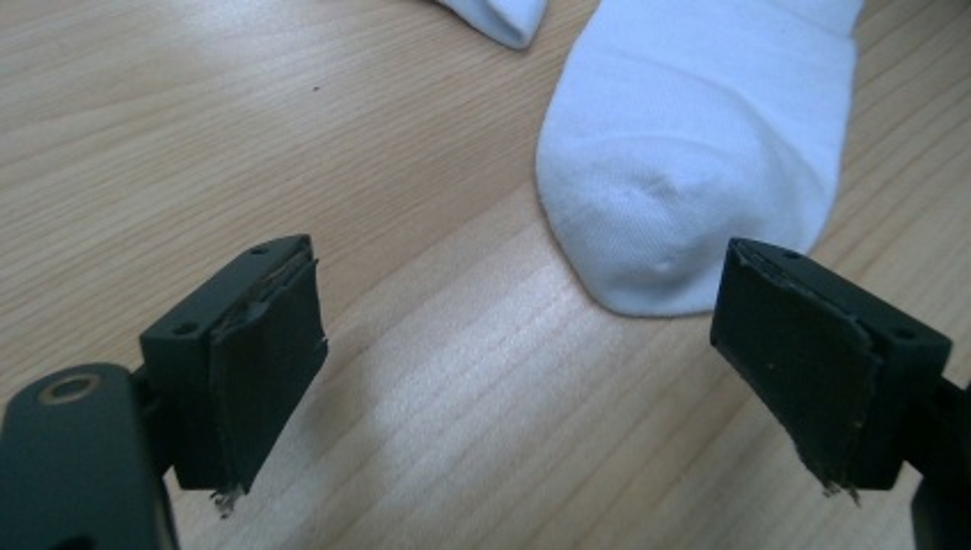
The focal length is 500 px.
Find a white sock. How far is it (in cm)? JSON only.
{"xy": [699, 113], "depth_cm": 13.7}
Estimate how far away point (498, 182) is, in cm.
13.8
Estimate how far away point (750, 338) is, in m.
0.09
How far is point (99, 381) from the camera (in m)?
0.06
